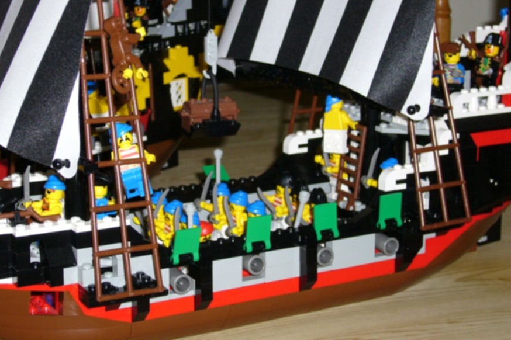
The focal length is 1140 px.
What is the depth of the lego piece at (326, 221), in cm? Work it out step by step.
Opposite edges: (317, 204), (320, 240)
Physical span ~ 2.2 cm
Apparent span = sqrt((320 - 317)**2 + (240 - 204)**2) = 36 px
Distance = focal length * physical span / apparent span = 1140 * 2.2 / 36 = 69.7 cm
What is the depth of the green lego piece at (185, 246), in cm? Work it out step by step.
Opposite edges: (193, 227), (193, 261)
Physical span ~ 2.0 cm
Apparent span = 261 - 227 = 34 px
Distance = focal length * physical span / apparent span = 1140 * 2.0 / 34 = 67.1 cm
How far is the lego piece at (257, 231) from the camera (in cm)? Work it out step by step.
Opposite edges: (250, 217), (250, 252)
Physical span ~ 2.1 cm
Apparent span = 252 - 217 = 35 px
Distance = focal length * physical span / apparent span = 1140 * 2.1 / 35 = 68.4 cm
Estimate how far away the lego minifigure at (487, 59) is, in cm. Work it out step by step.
Opposite edges: (492, 32), (485, 86)
Physical span ~ 3.8 cm
Apparent span = sqrt((492 - 485)**2 + (86 - 32)**2) = 54 px
Distance = focal length * physical span / apparent span = 1140 * 3.8 / 54 = 80.2 cm
